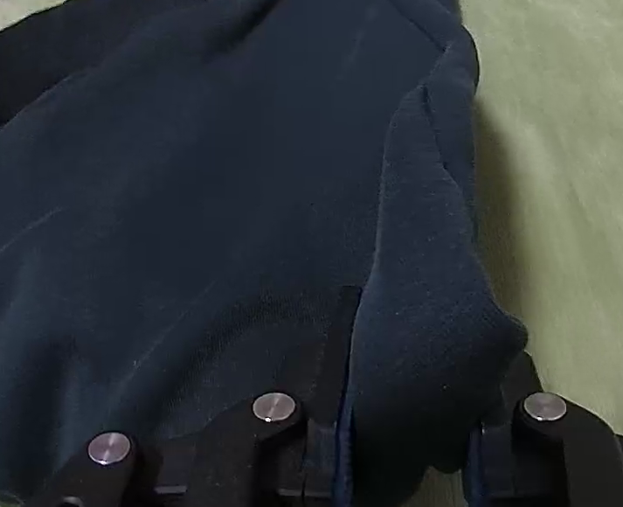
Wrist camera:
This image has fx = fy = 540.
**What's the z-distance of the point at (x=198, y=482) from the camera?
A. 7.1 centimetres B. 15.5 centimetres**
A

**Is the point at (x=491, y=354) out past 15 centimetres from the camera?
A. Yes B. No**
B

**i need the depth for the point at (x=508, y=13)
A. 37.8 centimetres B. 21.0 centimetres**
B

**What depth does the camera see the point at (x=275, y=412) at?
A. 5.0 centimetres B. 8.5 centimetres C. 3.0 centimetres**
B

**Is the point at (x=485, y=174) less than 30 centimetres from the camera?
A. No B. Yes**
B

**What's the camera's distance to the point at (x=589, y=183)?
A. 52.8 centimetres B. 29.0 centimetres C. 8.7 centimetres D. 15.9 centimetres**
D

